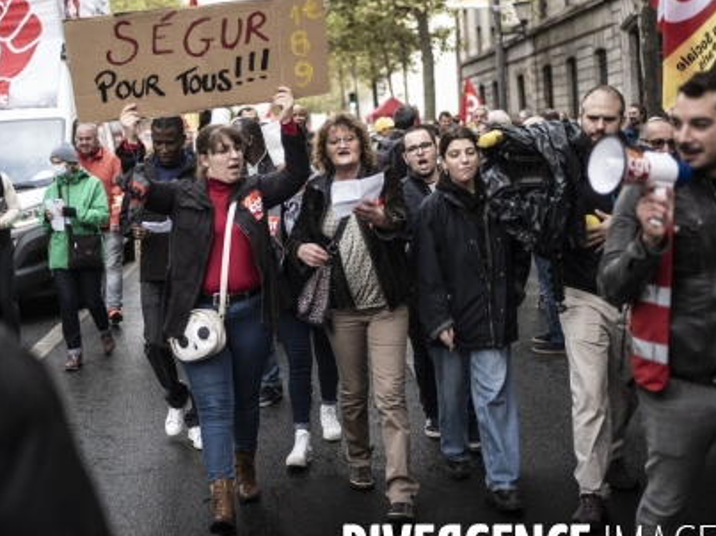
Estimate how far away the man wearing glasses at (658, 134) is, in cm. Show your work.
Endpoints: (636, 141), (674, 141)
Physical span: about 22.5 cm
Span in the image = 674 - 636 = 38 px
Focal length: about 1160 px
Distance from the camera = focal length * physical span / span in the image = 1160 * 22.5 / 38 = 686.8 cm
